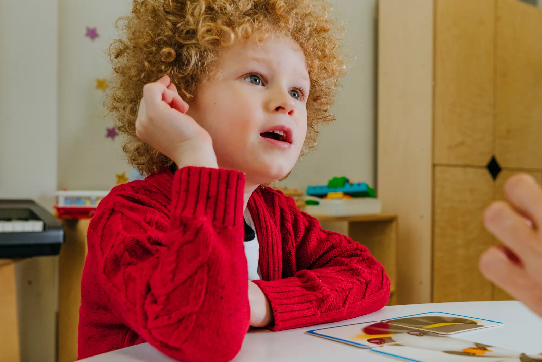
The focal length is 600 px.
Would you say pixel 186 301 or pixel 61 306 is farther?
pixel 61 306

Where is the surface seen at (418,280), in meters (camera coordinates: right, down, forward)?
(0.65, 0.43, 2.56)

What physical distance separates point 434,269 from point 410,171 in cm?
45

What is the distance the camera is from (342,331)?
0.77 m

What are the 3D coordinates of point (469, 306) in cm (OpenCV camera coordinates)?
(33, 21, 96)

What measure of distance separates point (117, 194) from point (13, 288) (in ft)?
3.52

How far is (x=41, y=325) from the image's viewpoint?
6.60 ft

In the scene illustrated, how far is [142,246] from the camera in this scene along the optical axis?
2.47 feet

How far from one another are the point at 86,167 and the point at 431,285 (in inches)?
57.9

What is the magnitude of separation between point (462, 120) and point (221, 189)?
2137 mm

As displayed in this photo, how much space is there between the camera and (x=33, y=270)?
6.62 ft

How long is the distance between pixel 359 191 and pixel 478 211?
697 mm

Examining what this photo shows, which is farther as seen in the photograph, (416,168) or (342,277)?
(416,168)

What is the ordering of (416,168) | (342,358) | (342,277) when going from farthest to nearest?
(416,168) > (342,277) > (342,358)

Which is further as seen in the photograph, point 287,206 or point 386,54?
point 386,54

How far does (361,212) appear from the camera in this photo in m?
2.38

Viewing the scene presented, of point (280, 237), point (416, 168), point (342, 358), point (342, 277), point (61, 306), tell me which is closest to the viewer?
point (342, 358)

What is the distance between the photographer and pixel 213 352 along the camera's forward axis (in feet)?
2.04

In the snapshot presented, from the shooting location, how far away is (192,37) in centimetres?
108

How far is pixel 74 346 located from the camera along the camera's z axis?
1928 millimetres

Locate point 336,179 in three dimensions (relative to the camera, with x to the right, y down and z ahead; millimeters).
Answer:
(271, -5, 2450)

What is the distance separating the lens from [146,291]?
27.0 inches

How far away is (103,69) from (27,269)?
75cm
